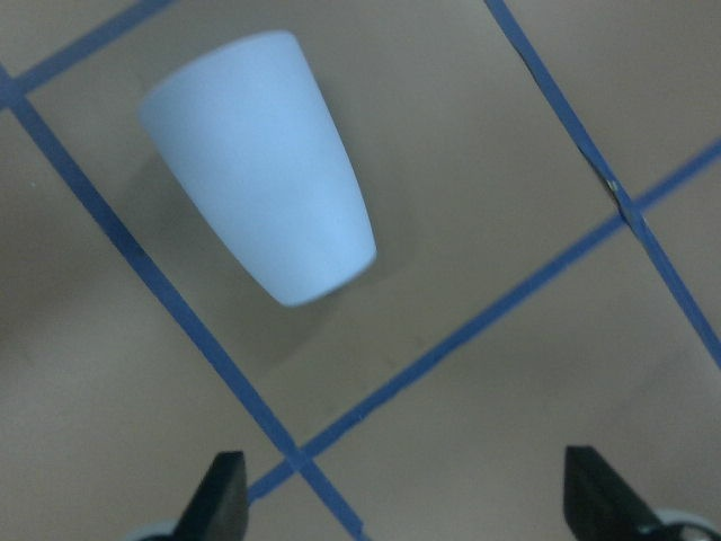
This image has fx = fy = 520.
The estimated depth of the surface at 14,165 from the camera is 0.26 meters.
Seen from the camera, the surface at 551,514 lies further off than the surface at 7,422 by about 0.05 meters.
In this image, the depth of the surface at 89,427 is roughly 0.27 meters.
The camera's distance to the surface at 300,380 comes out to 0.29 meters.
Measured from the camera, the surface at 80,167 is 0.26 meters away.
